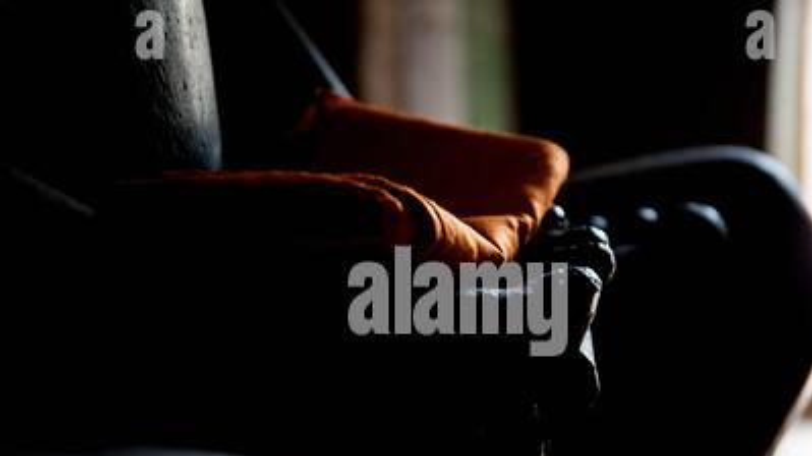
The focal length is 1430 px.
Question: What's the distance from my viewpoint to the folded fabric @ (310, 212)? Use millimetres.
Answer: 771mm.

